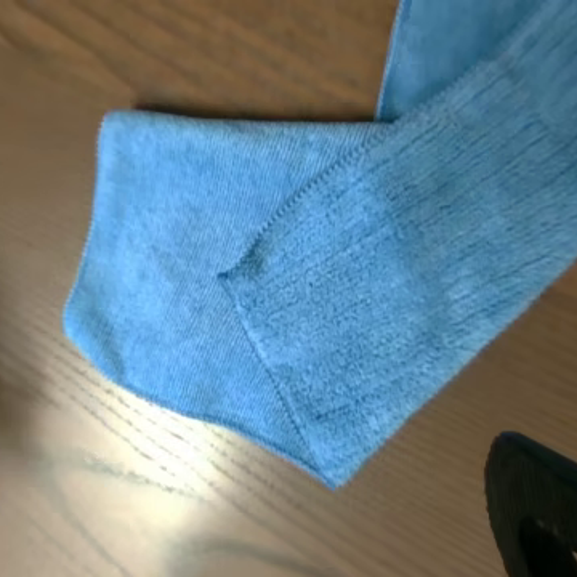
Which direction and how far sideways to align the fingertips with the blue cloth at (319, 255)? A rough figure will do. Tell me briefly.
Around 4 centimetres right.
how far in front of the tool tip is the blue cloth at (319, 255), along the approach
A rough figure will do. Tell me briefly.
Around 14 centimetres to go.
